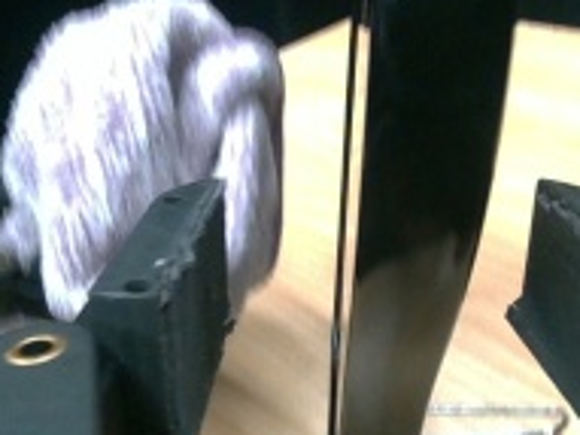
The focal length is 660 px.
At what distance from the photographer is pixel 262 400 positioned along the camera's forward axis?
269 millimetres

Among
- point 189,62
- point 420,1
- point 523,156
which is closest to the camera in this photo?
point 420,1

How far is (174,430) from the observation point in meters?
0.077

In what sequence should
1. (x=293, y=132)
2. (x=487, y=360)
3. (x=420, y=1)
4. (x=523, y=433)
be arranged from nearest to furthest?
(x=420, y=1), (x=523, y=433), (x=487, y=360), (x=293, y=132)

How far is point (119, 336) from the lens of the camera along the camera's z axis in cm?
7.4

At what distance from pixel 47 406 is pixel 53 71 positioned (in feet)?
0.434

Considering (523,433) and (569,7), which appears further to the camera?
(569,7)

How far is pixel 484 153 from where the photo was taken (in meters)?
0.065

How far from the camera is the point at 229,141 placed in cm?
19.4

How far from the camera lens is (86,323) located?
7.5 centimetres

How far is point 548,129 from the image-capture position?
0.411m

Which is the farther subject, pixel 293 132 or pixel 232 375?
pixel 293 132

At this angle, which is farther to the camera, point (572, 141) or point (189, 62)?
point (572, 141)

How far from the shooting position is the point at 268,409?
0.264 meters

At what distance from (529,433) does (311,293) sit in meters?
0.121

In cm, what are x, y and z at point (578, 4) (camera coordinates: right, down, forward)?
(60.5, -44.5, 134.1)

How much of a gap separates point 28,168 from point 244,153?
58mm

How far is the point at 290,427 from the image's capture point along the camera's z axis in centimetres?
25.6

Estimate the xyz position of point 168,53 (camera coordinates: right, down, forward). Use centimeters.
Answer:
(-3.3, -4.6, 18.5)

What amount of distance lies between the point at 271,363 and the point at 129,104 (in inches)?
5.91

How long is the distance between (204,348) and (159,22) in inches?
4.84

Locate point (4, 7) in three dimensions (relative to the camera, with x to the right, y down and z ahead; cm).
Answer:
(-44.6, -32.9, 104.9)

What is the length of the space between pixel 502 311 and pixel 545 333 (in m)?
0.196
